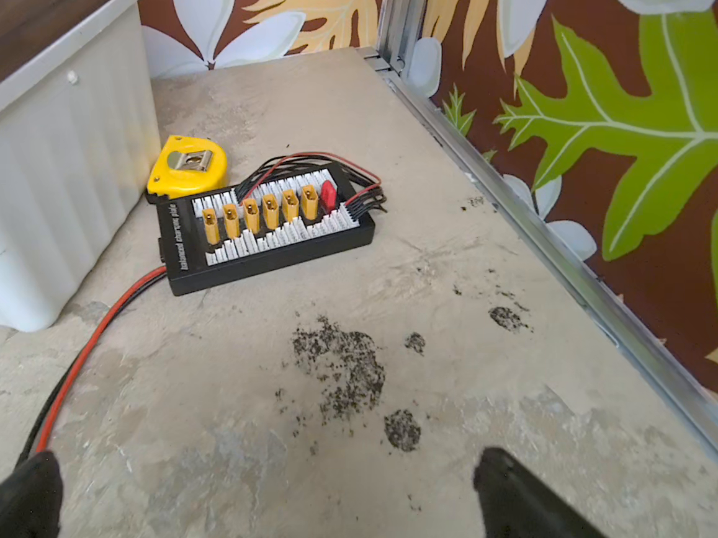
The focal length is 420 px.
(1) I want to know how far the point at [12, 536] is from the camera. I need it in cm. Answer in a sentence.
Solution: The depth of the point at [12, 536] is 6.9 centimetres.
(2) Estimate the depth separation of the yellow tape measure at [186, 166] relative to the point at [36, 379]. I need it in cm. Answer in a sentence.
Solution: Depth-wise, the yellow tape measure at [186, 166] exceeds the point at [36, 379] by 8.0 centimetres.
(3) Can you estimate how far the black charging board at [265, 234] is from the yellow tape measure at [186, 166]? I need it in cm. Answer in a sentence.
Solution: distance from the yellow tape measure at [186, 166] to the black charging board at [265, 234] is roughly 8.2 centimetres
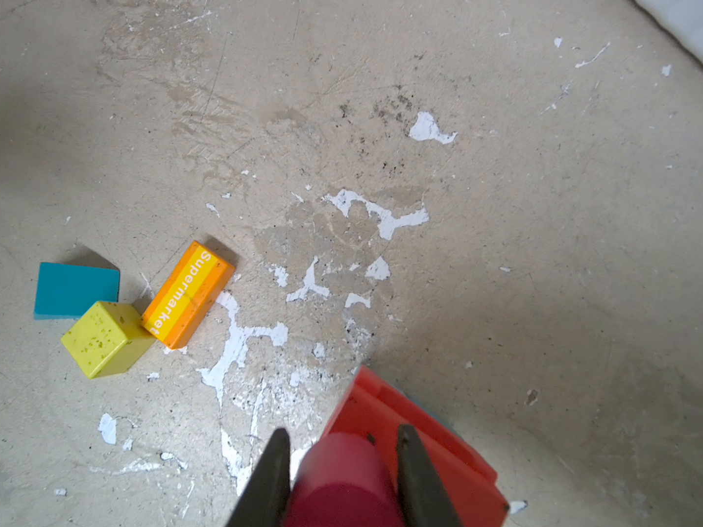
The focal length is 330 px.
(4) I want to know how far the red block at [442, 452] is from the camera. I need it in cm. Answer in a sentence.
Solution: The depth of the red block at [442, 452] is 11.3 centimetres.
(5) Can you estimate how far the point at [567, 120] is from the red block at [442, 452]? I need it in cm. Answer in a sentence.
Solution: distance from the red block at [442, 452] to the point at [567, 120] is roughly 22.0 centimetres
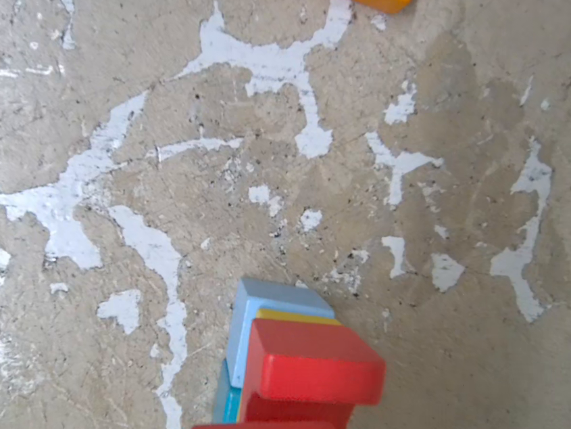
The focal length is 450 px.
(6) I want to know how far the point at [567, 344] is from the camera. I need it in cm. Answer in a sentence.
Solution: The depth of the point at [567, 344] is 20.4 centimetres.
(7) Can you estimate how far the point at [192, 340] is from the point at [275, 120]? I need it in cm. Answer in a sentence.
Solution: distance from the point at [275, 120] to the point at [192, 340] is roughly 8.4 centimetres
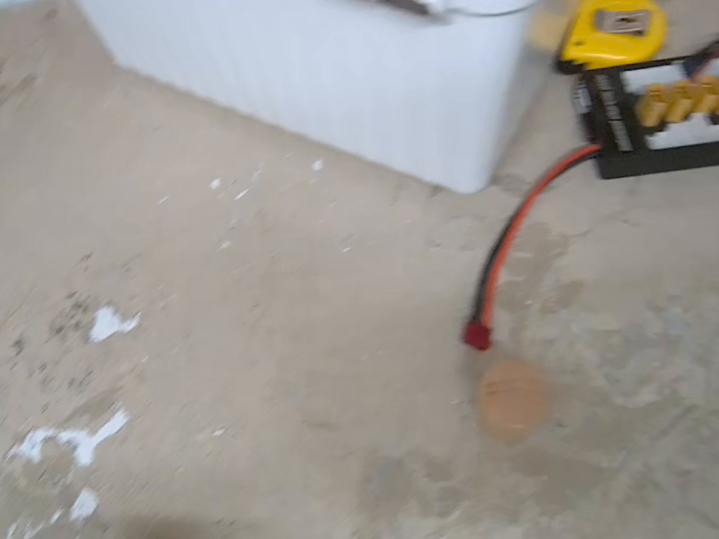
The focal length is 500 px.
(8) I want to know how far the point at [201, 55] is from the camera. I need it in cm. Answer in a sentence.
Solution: The depth of the point at [201, 55] is 32.2 centimetres.
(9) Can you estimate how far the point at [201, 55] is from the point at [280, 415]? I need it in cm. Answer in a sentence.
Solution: distance from the point at [280, 415] to the point at [201, 55] is roughly 21.7 centimetres
